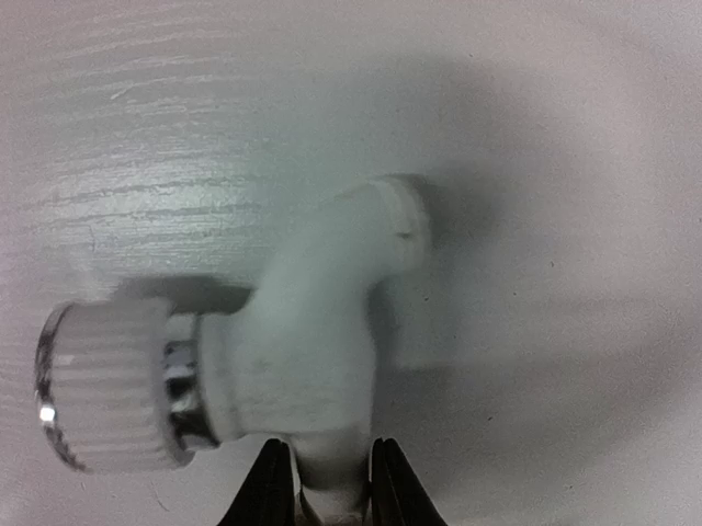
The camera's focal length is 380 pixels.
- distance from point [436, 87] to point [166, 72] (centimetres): 6.3
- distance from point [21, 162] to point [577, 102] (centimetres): 15.2
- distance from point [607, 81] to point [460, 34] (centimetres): 4.9
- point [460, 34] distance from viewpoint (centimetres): 7.8
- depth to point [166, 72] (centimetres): 7.3
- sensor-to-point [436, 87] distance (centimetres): 8.0
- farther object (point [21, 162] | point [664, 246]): point [664, 246]
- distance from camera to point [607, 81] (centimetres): 8.4
